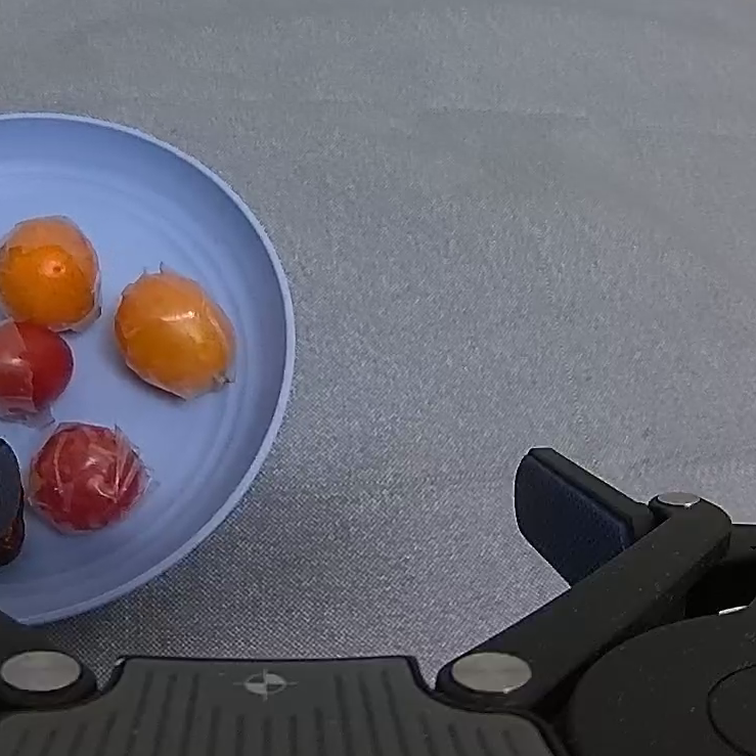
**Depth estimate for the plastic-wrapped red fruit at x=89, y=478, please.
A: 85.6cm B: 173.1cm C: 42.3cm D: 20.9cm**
D: 20.9cm

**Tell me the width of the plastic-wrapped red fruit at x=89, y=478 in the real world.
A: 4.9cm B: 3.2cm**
B: 3.2cm

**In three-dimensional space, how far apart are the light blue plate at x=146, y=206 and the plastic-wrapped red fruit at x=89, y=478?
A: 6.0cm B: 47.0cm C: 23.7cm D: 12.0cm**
D: 12.0cm

